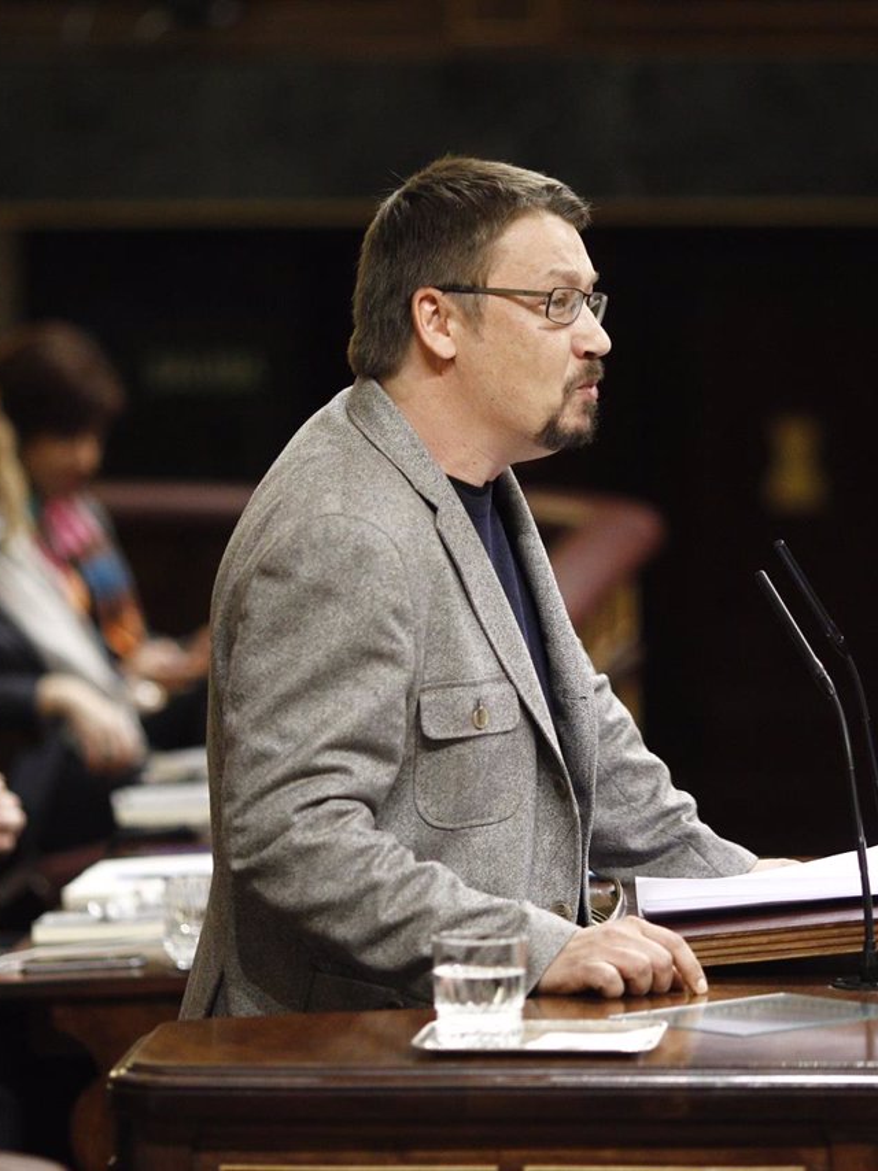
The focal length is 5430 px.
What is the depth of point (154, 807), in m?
9.328
